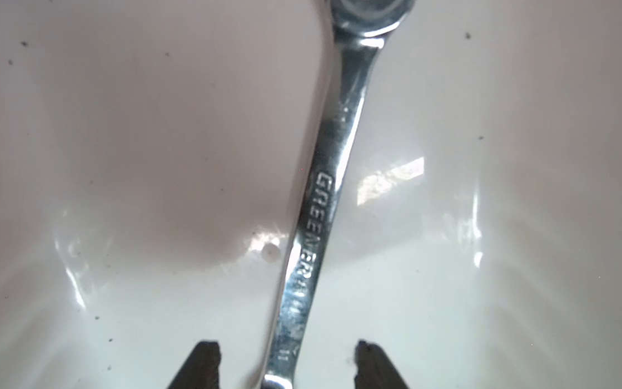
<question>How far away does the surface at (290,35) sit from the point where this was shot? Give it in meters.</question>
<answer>0.090 m</answer>
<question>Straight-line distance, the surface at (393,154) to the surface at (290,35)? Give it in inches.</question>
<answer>1.7 in</answer>
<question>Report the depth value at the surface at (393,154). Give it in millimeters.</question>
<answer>107 mm</answer>
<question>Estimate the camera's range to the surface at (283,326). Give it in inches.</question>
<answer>5.1 in</answer>
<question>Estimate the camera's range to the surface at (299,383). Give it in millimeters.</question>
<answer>143 mm</answer>
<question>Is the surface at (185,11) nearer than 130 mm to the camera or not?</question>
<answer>yes</answer>
